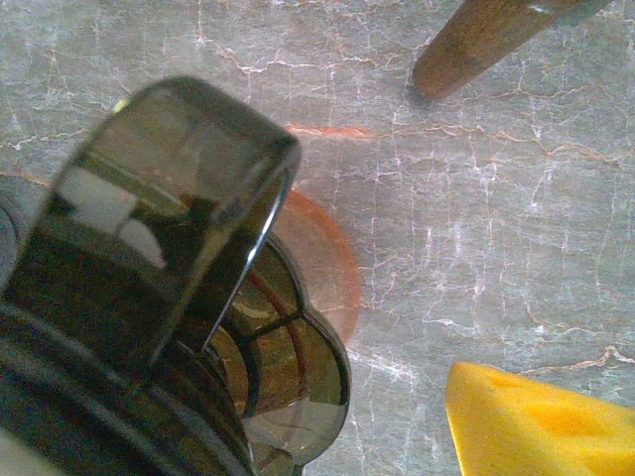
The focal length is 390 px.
Relative to the camera, the spot at pixel <595, 255> sits at a depth of 0.177 metres.
The z-distance from the camera to the spot at pixel <382, 431> is 0.200 metres.
From the lens, the spot at pixel <109, 88> is about 0.186 metres away.
Judging by eye, the spot at pixel <607, 357> is 0.183 metres from the camera.
The direct distance between the spot at pixel <419, 177> and the spot at pixel <595, 255> works out to 0.089 metres.
From the viewpoint of this photo, the spot at pixel <482, 90> is 0.171 metres away.
